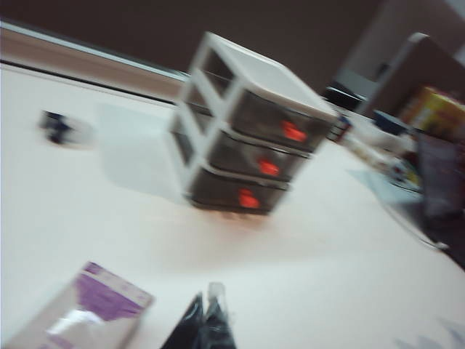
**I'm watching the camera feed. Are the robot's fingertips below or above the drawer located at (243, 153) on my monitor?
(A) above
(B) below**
B

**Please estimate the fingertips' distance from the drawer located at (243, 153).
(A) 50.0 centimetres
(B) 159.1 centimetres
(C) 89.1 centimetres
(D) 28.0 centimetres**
D

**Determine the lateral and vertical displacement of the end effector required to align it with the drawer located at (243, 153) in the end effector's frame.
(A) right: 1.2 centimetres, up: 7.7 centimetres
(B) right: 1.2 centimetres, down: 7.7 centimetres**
B

